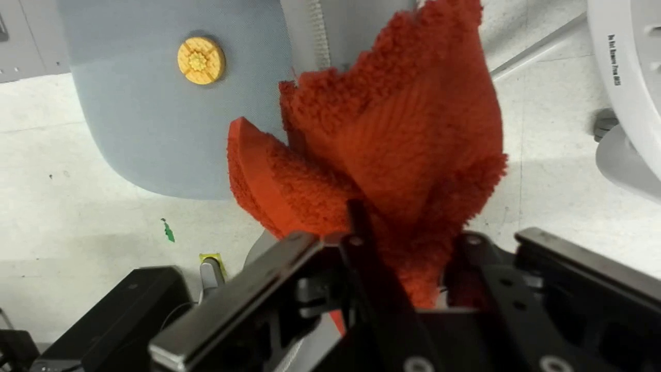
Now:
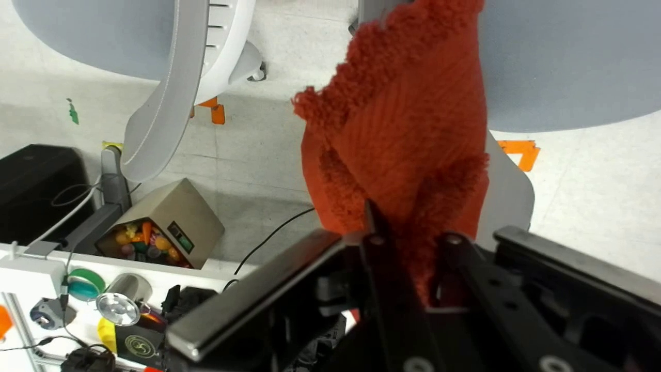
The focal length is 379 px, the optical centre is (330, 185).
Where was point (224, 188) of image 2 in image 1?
hidden
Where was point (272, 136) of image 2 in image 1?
hidden
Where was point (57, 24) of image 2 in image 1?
[144, 163]
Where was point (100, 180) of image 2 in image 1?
[203, 296]
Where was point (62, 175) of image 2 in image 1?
[168, 297]
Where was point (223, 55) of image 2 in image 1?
hidden
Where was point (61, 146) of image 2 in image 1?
[162, 266]
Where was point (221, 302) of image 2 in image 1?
on the gripper
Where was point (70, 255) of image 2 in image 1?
out of view
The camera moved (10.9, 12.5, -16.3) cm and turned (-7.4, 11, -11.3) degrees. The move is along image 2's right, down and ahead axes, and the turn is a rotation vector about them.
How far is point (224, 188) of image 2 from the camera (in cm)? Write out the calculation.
In image 1: hidden, so can't triangulate
Depth ≈ 147.2 cm
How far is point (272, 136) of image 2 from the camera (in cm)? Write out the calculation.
In image 1: hidden, so can't triangulate
Depth ≈ 134.7 cm
